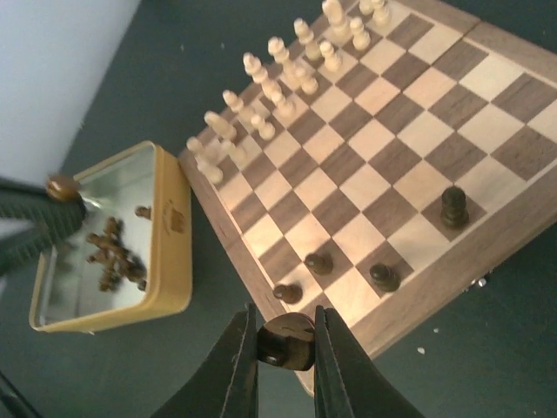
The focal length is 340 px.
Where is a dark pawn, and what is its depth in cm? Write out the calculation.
Position in the image: (385, 279)
Endpoints: (376, 285), (392, 270)
Apparent size = √((392 − 376)² + (285 − 270)²) = 22 px
Physical size ≈ 1.4 cm
Distance = focal length × physical size / apparent size = 340 × 1.4 / 22 = 21.6 cm
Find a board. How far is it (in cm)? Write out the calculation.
Position in the image: (446, 104)
Endpoints: (237, 270), (534, 46)
Apparent size = √((534 − 237)² + (270 − 46)²) = 372 px
Physical size ≈ 28.7 cm
Distance = focal length × physical size / apparent size = 340 × 28.7 / 372 = 26.2 cm
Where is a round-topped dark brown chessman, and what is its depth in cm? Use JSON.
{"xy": [319, 265], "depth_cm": 24.8}
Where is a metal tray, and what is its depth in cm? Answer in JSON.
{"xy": [123, 186], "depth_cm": 46.0}
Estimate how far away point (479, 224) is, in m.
0.225
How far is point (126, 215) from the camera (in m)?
0.441
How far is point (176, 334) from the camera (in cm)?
34.4
